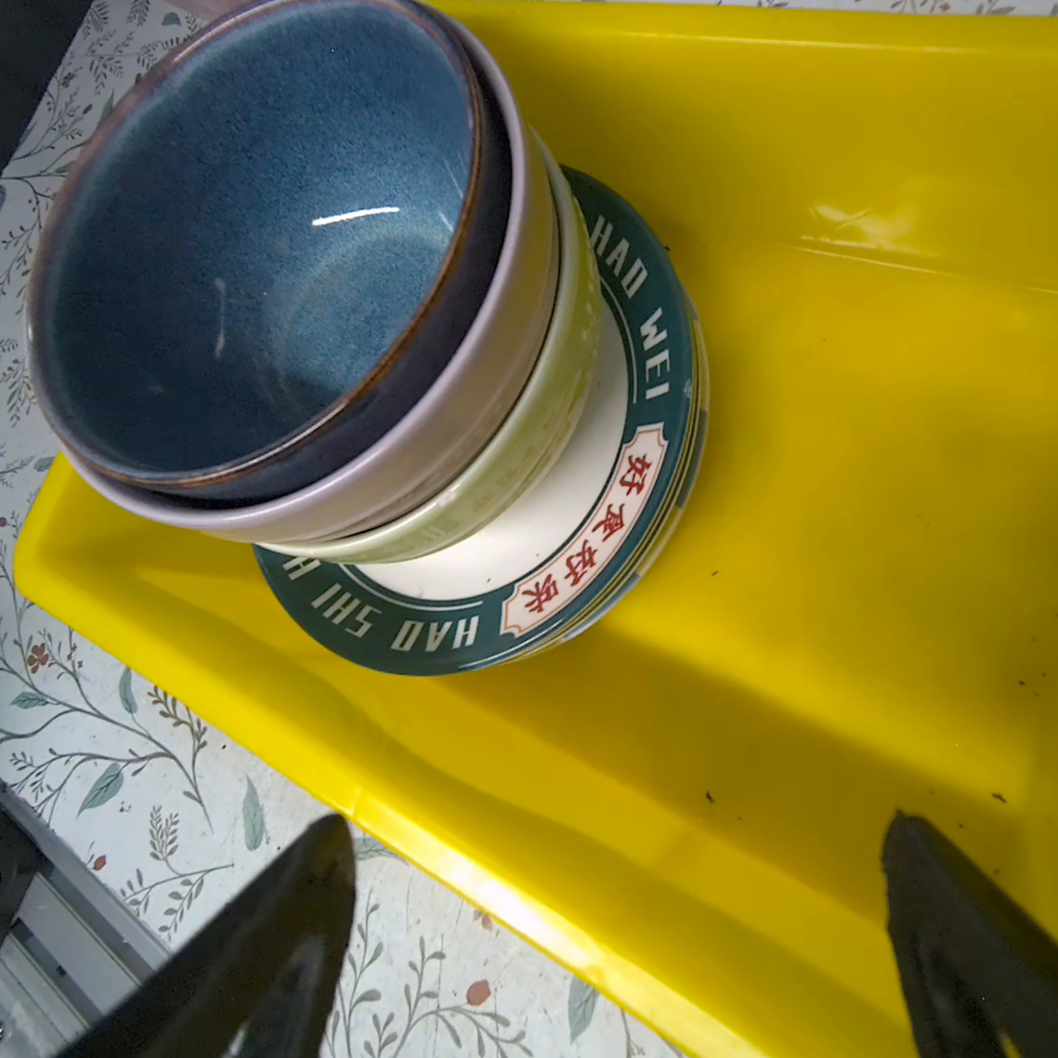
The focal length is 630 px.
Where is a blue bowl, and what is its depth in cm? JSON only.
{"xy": [268, 255], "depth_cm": 22.5}
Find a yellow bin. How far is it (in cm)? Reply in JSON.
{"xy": [1018, 599], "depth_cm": 21.0}
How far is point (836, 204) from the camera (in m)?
0.229
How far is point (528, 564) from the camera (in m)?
0.233
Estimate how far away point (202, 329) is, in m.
0.212
